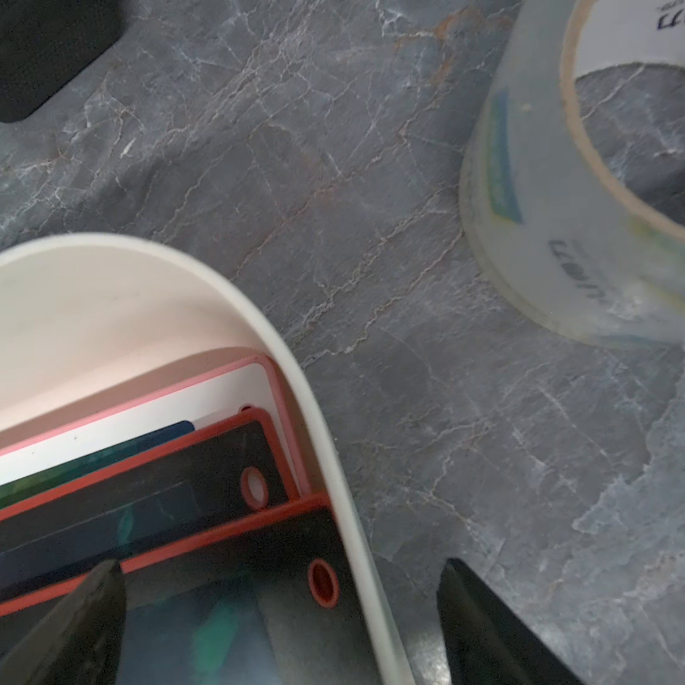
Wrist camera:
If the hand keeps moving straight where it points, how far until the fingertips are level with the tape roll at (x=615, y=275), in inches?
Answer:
The gripper's remaining advance to be level with the tape roll at (x=615, y=275) is 1.1 inches.
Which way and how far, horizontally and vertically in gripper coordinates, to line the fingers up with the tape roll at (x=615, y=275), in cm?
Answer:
In gripper coordinates, pointing the fingers straight at the tape roll at (x=615, y=275) calls for a shift of 7.3 centimeters to the right and 6.2 centimeters up.
